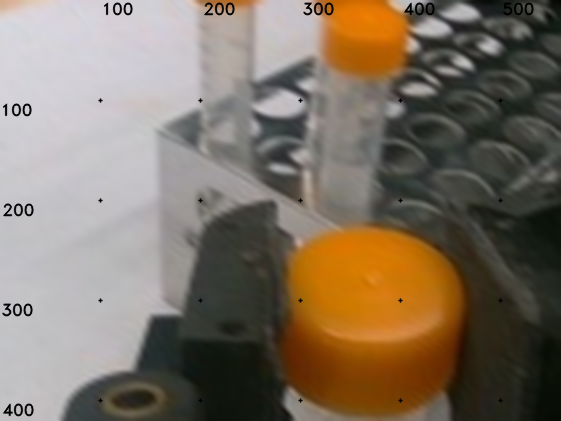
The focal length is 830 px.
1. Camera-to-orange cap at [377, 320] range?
9.0 cm
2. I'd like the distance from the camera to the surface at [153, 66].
45.3 cm
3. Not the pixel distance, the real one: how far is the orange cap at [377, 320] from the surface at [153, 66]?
38.3 cm
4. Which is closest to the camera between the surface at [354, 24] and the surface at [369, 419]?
the surface at [369, 419]
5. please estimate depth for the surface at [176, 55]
46.6 cm
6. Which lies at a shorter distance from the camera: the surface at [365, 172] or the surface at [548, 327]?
the surface at [548, 327]
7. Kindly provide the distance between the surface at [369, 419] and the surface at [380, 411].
0.2 cm
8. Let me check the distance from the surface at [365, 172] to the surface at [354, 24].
4.4 cm
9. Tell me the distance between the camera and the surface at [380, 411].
9.0 cm
